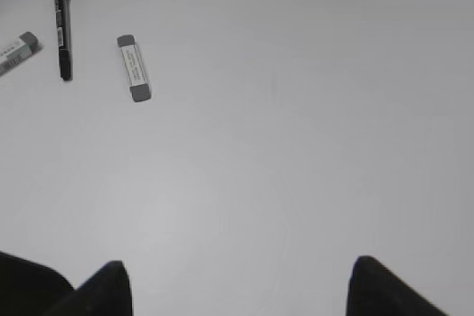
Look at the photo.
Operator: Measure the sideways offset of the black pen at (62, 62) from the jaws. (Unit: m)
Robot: 0.149 to the left
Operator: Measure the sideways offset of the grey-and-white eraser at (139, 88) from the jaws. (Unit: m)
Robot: 0.081 to the left
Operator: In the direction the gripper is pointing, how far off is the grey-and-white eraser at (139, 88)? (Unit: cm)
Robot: 28.4
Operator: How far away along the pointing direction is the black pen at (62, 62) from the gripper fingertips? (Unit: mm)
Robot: 304
